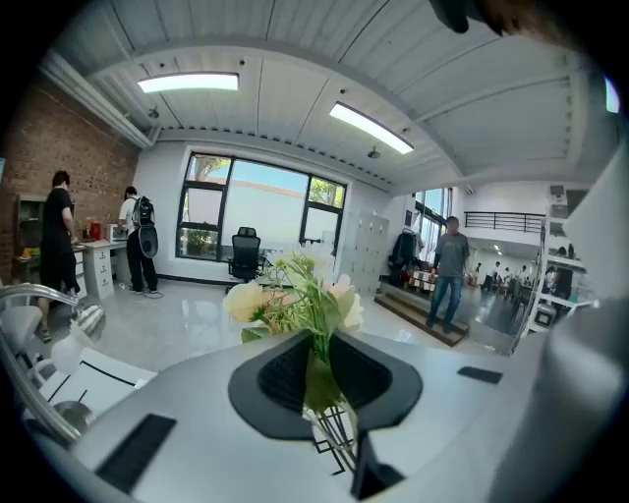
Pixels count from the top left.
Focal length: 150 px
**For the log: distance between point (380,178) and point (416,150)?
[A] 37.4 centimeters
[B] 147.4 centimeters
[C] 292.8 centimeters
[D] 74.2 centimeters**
[B] 147.4 centimeters

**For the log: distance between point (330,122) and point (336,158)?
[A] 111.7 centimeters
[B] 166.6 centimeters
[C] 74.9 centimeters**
[A] 111.7 centimeters

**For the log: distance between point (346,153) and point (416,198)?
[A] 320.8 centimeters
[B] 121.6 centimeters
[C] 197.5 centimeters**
[A] 320.8 centimeters

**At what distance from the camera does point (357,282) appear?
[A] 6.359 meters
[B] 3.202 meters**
[B] 3.202 meters

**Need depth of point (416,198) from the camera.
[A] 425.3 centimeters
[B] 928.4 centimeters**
[A] 425.3 centimeters

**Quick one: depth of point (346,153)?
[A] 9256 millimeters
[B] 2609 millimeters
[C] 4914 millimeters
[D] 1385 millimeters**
[B] 2609 millimeters

